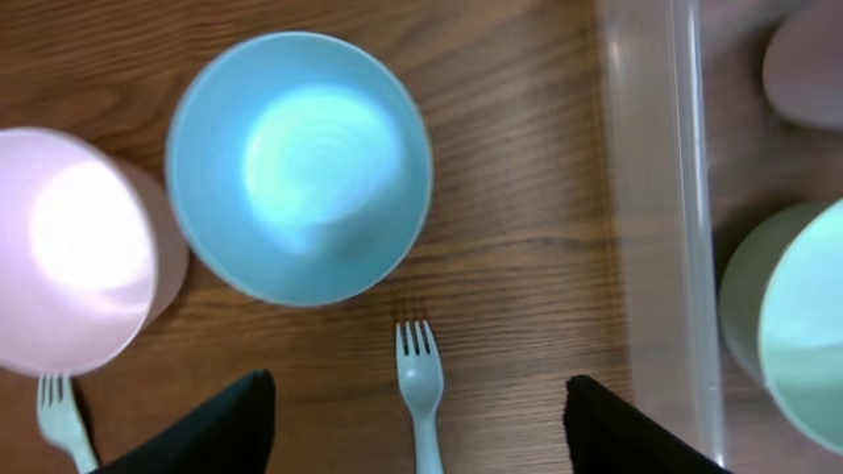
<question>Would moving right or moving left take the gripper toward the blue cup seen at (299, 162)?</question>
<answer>Left</answer>
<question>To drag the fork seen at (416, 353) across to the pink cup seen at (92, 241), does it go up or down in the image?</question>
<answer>Up</answer>
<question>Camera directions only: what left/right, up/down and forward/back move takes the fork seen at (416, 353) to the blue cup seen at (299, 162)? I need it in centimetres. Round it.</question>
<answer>6 cm left; 11 cm up; 1 cm back</answer>
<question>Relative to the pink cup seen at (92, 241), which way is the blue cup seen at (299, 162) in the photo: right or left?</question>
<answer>Right</answer>
